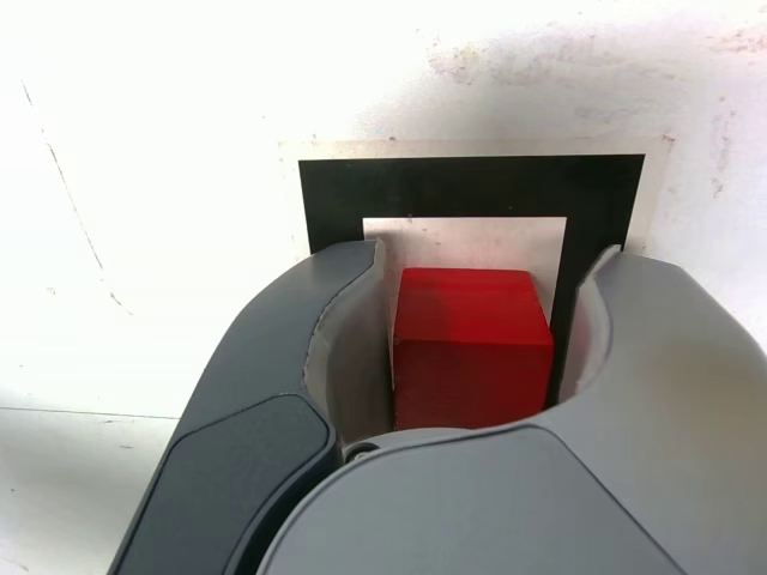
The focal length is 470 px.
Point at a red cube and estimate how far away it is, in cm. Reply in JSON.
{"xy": [472, 336], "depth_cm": 11.9}
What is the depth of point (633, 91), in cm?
12.0
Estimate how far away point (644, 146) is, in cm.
12.6
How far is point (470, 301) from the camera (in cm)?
13.3
